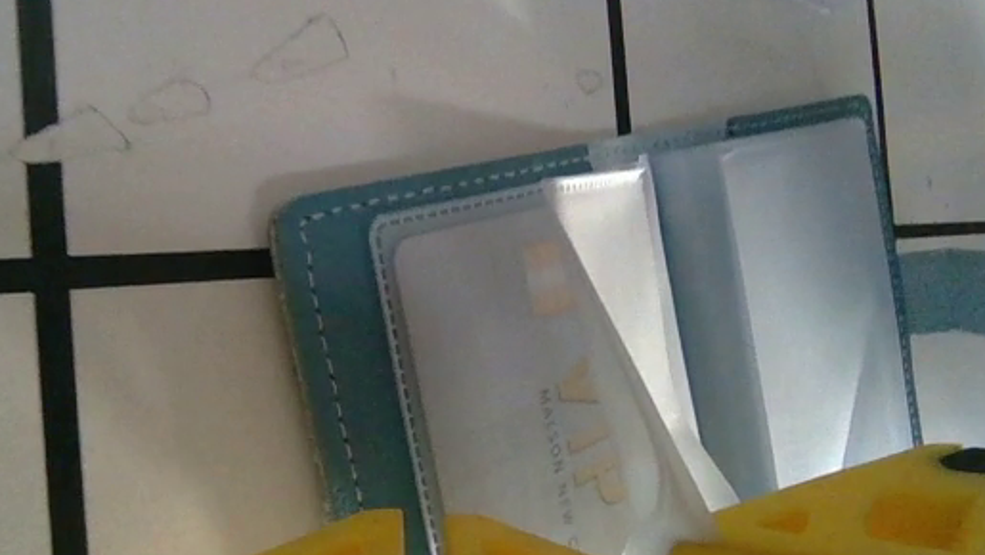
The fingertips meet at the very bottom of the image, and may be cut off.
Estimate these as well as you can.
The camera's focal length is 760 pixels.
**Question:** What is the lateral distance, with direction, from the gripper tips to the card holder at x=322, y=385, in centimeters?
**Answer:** 1.3 cm to the left.

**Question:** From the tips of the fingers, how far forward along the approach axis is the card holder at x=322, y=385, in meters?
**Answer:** 0.016 m.

